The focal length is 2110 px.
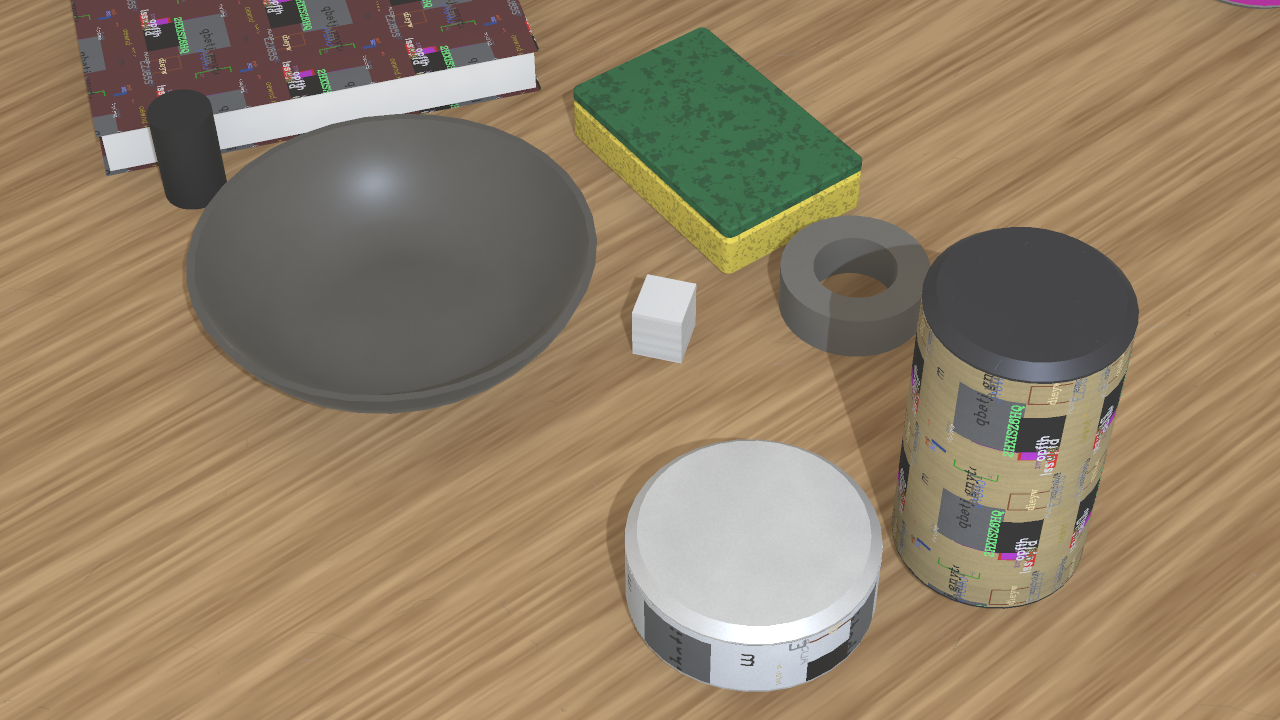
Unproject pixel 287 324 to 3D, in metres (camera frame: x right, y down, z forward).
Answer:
(-0.133, -0.013, 0.797)

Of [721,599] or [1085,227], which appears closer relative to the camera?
[721,599]

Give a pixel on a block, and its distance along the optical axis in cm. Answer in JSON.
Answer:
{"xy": [664, 318], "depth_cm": 77.5}

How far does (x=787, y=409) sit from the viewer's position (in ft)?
2.54

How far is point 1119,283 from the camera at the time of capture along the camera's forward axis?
64.6cm

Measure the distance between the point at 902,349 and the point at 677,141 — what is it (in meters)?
0.12

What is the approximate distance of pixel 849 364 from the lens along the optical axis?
789mm

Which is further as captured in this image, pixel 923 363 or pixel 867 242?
pixel 867 242

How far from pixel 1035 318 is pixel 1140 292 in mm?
193

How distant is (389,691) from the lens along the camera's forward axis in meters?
0.69

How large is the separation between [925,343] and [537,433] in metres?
0.18

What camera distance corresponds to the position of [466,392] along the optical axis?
2.413ft

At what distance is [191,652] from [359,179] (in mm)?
214

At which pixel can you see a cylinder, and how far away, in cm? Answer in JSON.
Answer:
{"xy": [186, 148], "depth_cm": 82.5}

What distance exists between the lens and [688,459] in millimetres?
712

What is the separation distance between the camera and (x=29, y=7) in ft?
3.08

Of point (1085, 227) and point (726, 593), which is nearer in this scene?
point (726, 593)

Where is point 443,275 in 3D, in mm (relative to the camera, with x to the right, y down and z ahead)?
(-76, -33, 816)

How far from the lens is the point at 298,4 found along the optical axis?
2.959 ft
